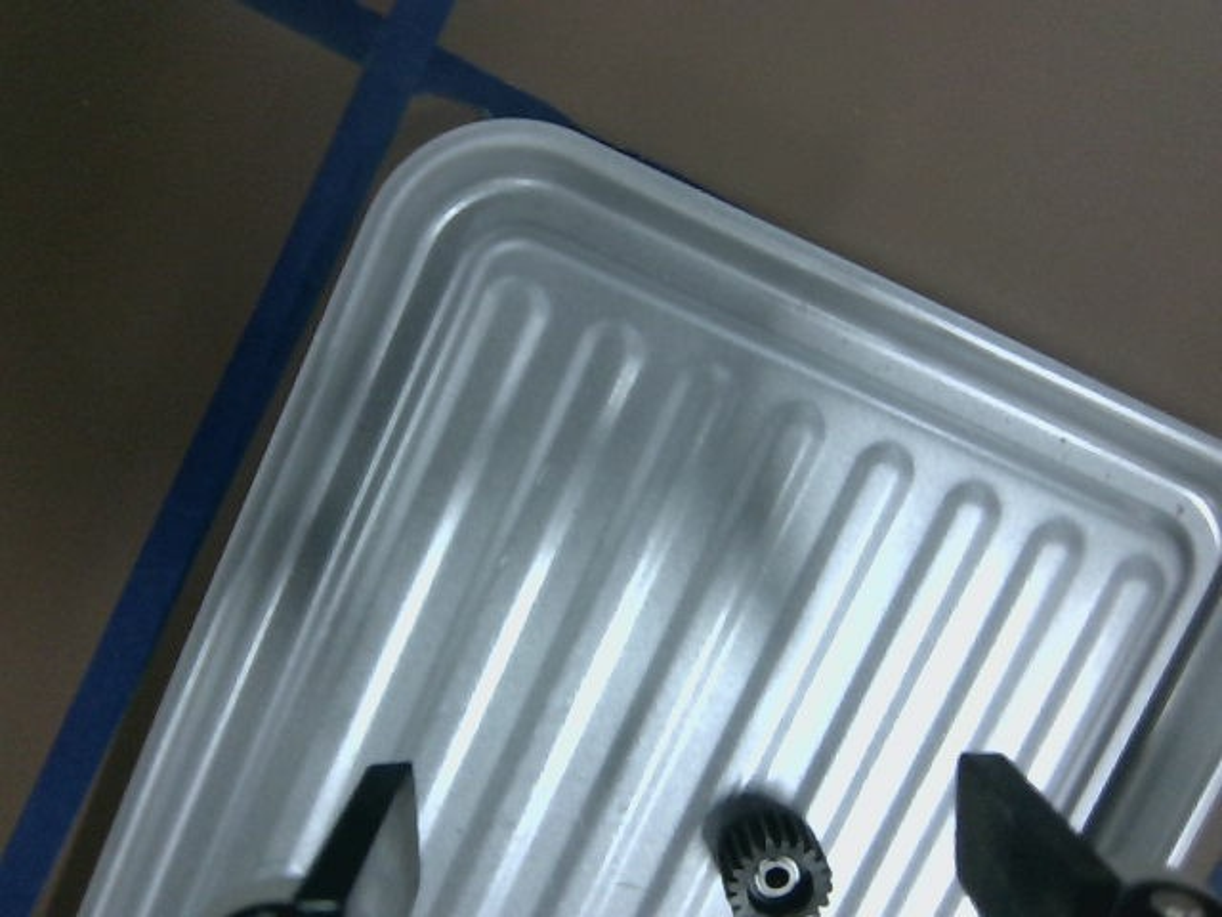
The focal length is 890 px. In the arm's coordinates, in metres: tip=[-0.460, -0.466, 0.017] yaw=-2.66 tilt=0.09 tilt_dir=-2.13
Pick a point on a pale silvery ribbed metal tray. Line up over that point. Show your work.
Pale silvery ribbed metal tray: pixel (646, 514)
Spot straight below the gripper: (664, 730)
Error right in the picture ~ -0.003 m
Error up in the picture ~ 0.046 m
Picture right, in the arm's axes = (cos(yaw), sin(yaw)) = (cos(-2.66), sin(-2.66)) = (-0.886, -0.463)
Picture up, in the arm's axes = (-sin(yaw), cos(yaw)) = (0.463, -0.886)
Move = error right * picture right + error up * picture up = -0.003 * (-0.886, -0.463) + 0.046 * (0.463, -0.886) = (0.024, -0.039) m
Target = tip + move = (-0.460, -0.466) + (0.024, -0.039) = (-0.436, -0.505) m
Distance to move = sqrt(0.024**2 + (-0.039)**2) = 0.046 m
Lined up already (within 0.02 m)? 0.046 >= 0.02, so no
